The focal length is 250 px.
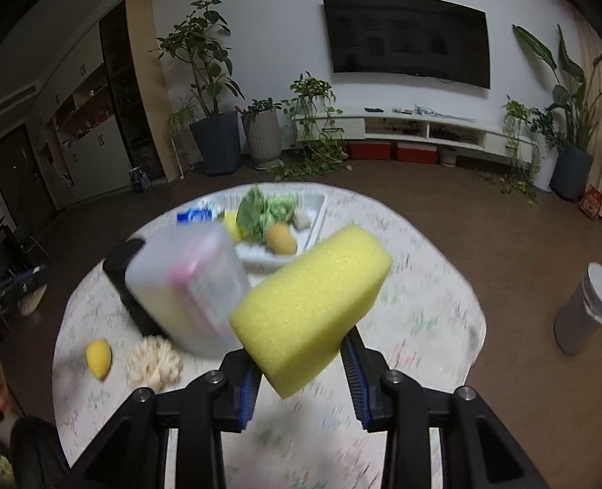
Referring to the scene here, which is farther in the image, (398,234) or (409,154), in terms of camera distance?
(409,154)

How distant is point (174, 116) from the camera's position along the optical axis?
1926 millimetres

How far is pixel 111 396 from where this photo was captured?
0.662ft

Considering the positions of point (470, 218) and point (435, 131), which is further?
point (435, 131)

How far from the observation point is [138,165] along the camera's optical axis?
90.09 inches

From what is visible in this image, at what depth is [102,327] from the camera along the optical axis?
0.964 feet

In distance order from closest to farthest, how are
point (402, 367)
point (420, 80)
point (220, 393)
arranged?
point (220, 393), point (402, 367), point (420, 80)

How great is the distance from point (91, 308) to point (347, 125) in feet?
5.921

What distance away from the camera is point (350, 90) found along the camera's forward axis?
1.755 m

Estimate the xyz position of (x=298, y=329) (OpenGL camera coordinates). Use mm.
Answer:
(-1, -24, -69)

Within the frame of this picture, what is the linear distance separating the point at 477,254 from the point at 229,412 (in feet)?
4.100

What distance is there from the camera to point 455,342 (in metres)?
0.217

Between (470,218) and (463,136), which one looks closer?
(470,218)

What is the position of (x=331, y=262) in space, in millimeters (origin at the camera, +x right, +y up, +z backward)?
(10, -6, -82)

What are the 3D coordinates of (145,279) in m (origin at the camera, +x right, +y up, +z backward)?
(-0.139, -0.029, -0.191)

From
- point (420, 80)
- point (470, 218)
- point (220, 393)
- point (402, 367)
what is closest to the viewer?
point (220, 393)

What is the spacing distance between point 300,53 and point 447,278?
2105 mm

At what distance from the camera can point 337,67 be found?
1.634 m

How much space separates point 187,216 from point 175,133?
2294 mm

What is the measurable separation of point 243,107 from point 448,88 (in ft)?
5.742

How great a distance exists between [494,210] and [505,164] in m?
0.958

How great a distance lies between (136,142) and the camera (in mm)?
2128

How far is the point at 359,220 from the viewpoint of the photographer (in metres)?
0.424
